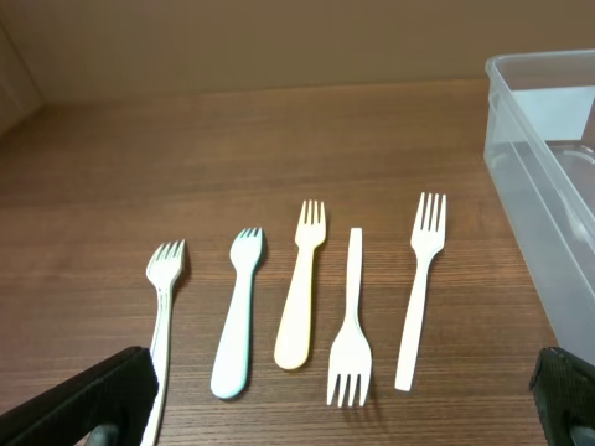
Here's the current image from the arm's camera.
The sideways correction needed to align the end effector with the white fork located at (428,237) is sixty-eight millimetres right.
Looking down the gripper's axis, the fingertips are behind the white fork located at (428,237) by two hundred twenty-six millimetres.
